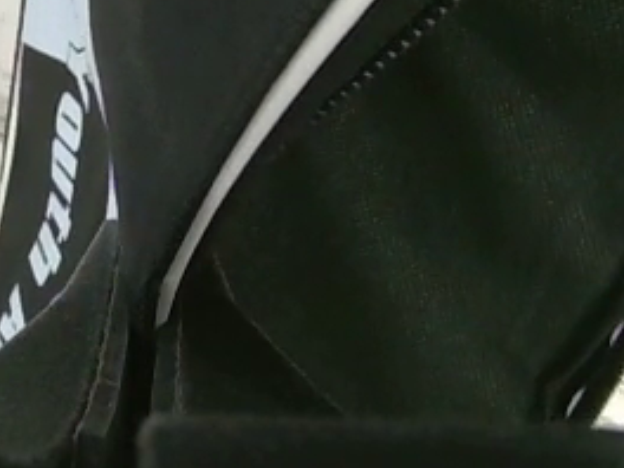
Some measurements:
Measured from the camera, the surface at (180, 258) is 11.1 cm away.
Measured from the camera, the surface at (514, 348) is 32.1 cm away.
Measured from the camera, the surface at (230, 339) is 9.7 cm away.
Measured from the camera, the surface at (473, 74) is 29.8 cm away.
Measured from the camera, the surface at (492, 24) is 29.4 cm away.
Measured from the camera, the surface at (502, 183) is 30.8 cm away.
